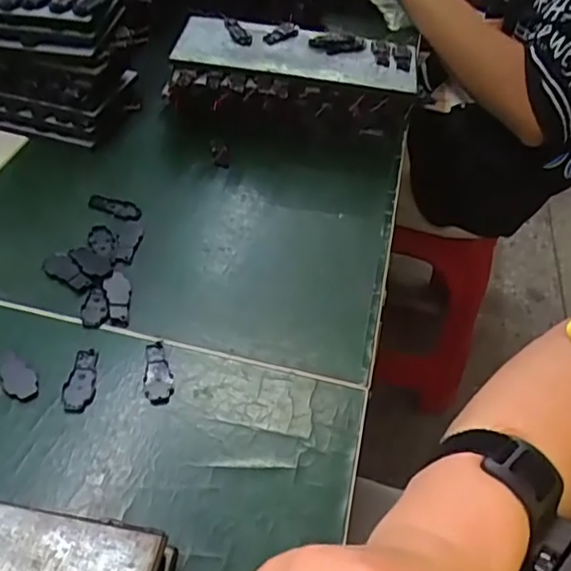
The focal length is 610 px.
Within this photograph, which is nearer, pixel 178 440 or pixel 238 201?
pixel 178 440

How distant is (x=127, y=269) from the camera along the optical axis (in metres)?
0.396

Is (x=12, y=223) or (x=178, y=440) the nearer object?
(x=178, y=440)

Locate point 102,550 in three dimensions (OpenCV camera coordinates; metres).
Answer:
(-0.068, 0.098, 0.225)

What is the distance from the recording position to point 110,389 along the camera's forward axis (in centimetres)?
33.0

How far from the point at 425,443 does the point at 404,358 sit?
16.0 centimetres

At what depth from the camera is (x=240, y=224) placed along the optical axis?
441mm

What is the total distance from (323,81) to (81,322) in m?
0.267

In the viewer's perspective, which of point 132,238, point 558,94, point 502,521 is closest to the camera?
point 502,521

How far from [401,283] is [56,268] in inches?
46.50

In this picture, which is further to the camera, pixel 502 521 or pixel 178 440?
pixel 178 440

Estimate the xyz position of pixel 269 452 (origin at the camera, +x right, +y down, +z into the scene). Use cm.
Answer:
(-0.8, 8.5, 30.9)

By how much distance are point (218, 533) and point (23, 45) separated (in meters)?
0.386

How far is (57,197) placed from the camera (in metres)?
0.448

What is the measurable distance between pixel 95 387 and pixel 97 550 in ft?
0.389

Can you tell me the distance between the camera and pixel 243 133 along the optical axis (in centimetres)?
50.2

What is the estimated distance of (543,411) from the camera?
29.6cm

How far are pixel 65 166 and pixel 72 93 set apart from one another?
2.23 inches

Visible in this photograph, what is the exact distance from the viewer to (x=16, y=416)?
0.314m

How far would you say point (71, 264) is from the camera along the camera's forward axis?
0.390 m

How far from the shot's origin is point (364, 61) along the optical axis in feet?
1.654

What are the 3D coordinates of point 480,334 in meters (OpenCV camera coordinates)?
(0.430, 0.107, 1.335)

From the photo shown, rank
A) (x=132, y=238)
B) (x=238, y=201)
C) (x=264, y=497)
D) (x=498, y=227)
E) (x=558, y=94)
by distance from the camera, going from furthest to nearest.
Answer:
(x=498, y=227)
(x=558, y=94)
(x=238, y=201)
(x=132, y=238)
(x=264, y=497)
